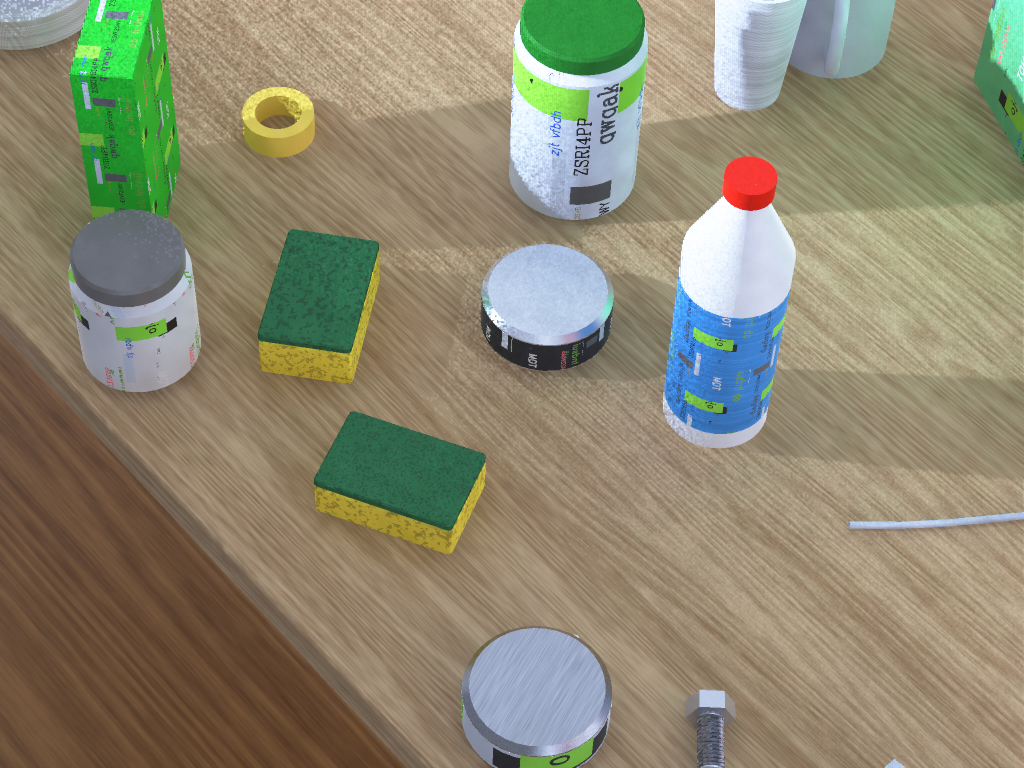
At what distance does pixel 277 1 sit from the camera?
171.7cm

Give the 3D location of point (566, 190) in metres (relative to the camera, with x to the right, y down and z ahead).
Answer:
(0.036, -0.128, 1.562)

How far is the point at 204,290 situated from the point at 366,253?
113 millimetres

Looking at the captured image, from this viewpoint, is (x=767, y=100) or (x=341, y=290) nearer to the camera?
(x=341, y=290)

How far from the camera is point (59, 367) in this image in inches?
59.15

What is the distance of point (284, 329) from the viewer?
1.478 metres

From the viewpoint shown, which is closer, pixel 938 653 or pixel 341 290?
pixel 938 653

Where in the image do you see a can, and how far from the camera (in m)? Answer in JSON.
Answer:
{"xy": [536, 700], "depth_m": 1.321}

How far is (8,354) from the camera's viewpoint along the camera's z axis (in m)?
2.578

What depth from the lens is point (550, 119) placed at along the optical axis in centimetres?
151.5

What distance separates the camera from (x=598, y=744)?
133.1cm

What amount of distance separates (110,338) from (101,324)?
12mm

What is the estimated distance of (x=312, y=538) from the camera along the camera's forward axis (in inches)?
56.17

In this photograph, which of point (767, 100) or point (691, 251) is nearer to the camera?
point (691, 251)

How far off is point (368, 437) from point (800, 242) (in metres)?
0.344

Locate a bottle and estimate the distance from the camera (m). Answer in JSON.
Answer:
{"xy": [729, 312], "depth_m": 1.374}

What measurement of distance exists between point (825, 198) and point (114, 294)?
1.638 feet

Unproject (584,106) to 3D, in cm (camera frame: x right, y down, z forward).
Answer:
(4.6, -17.7, 150.0)

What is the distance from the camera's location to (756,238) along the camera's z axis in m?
1.346
